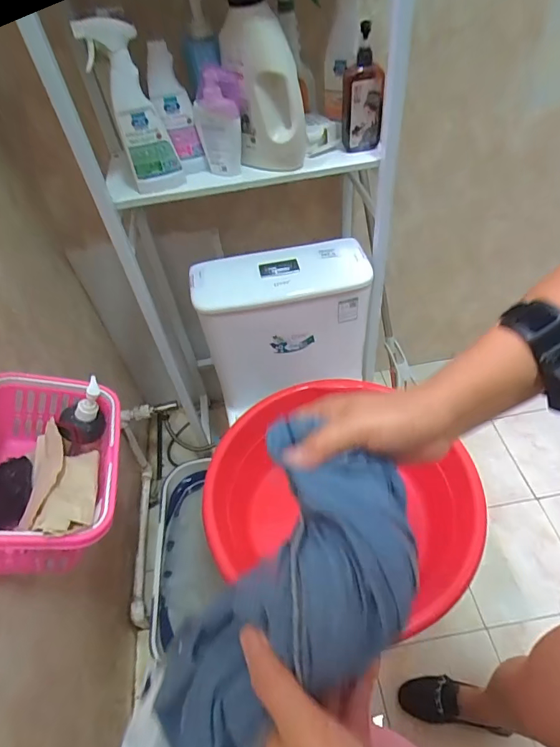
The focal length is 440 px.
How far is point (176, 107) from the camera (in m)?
0.745
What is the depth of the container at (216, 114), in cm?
77.2
